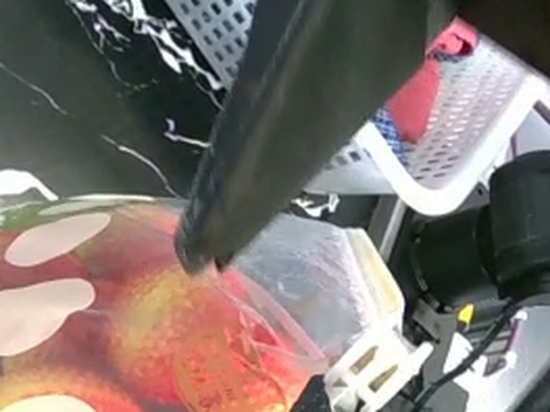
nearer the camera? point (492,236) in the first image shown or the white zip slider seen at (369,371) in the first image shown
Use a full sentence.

Depth-wise, of point (492,236) in the first image shown and the white zip slider seen at (369,371) in the first image shown, the nearer is the white zip slider seen at (369,371) in the first image shown.

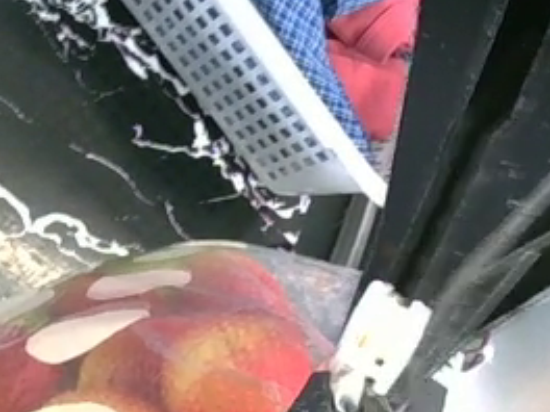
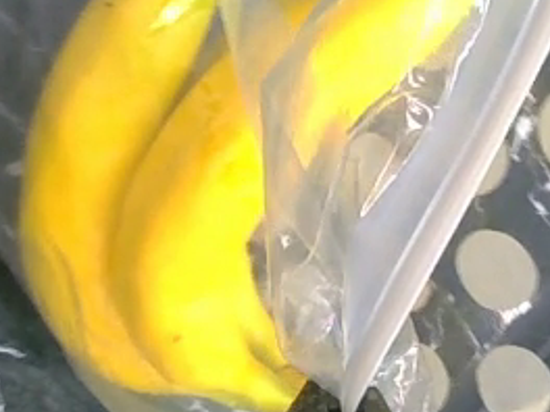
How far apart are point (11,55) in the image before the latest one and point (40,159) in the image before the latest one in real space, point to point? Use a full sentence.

The 3D distance between point (11,55) in the image before the latest one and point (40,159) in the image before the latest one comes to 5.6 cm.

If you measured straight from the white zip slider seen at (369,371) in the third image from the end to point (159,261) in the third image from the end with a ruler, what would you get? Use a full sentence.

The white zip slider seen at (369,371) in the third image from the end and point (159,261) in the third image from the end sit about 7.7 cm from each other.

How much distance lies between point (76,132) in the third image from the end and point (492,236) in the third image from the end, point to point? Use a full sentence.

The estimated distance from point (492,236) in the third image from the end to point (76,132) in the third image from the end is 24.9 cm.

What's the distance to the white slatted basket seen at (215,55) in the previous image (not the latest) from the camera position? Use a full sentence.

The white slatted basket seen at (215,55) in the previous image (not the latest) has a depth from the camera of 45.5 cm.

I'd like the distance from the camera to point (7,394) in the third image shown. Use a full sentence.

The camera sees point (7,394) in the third image shown at a depth of 28.7 cm.

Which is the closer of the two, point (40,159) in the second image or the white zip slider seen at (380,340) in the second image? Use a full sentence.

Between point (40,159) in the second image and the white zip slider seen at (380,340) in the second image, the one that comes first in depth is the white zip slider seen at (380,340) in the second image.

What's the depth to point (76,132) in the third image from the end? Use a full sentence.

The camera sees point (76,132) in the third image from the end at a depth of 43.2 cm.

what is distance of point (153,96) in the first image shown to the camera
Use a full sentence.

Measured from the camera, point (153,96) in the first image shown is 46.9 cm away.

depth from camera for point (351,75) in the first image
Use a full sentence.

From the lens, point (351,75) in the first image is about 14.5 cm away.

